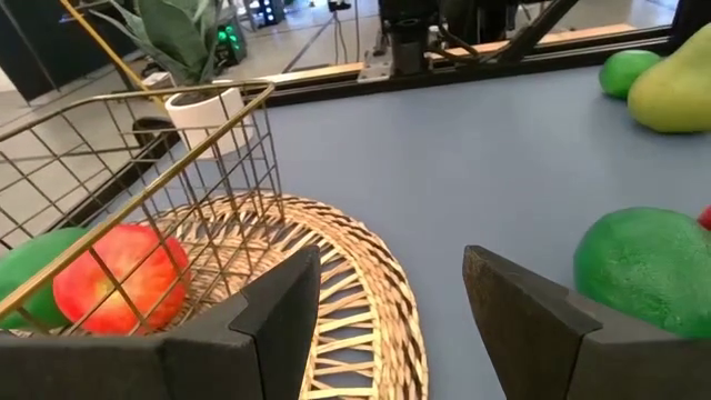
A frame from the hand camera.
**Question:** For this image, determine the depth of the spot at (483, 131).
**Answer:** Approximately 401 millimetres.

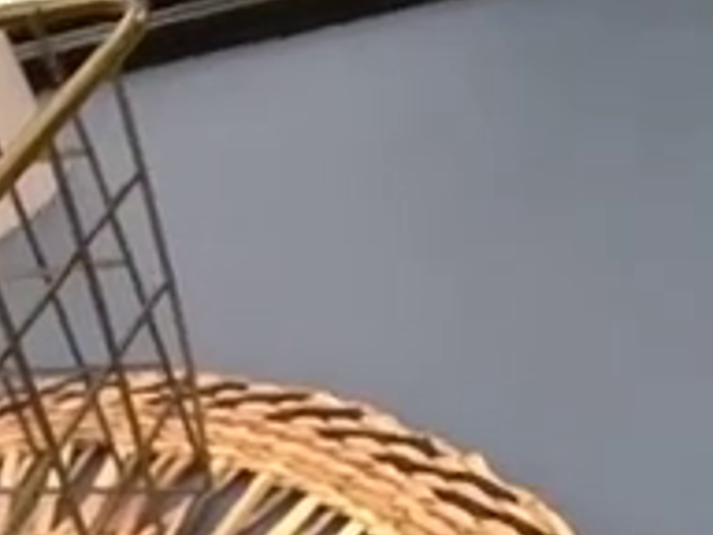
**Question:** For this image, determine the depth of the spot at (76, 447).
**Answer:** Approximately 343 millimetres.

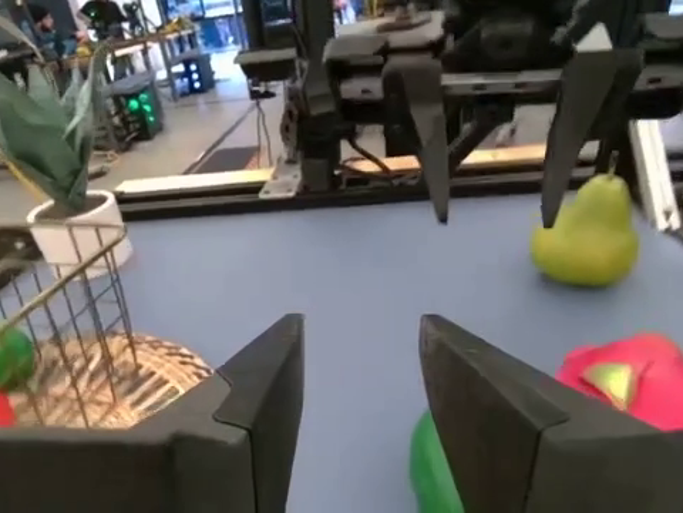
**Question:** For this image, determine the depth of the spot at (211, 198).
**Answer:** Approximately 644 millimetres.

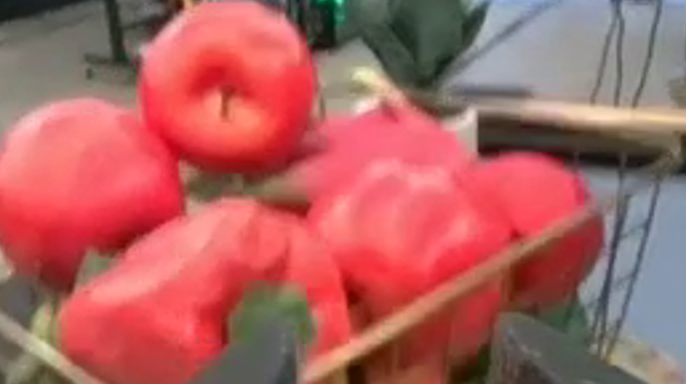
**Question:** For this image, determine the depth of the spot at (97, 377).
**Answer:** Approximately 235 millimetres.

